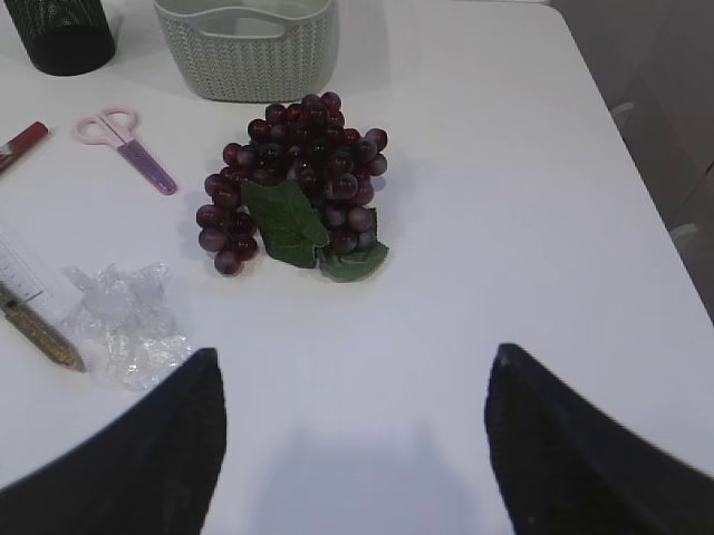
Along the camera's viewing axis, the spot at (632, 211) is 46.2 cm out.
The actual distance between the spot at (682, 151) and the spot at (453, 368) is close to 78.5 cm.
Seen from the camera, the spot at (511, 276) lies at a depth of 41.3 cm.
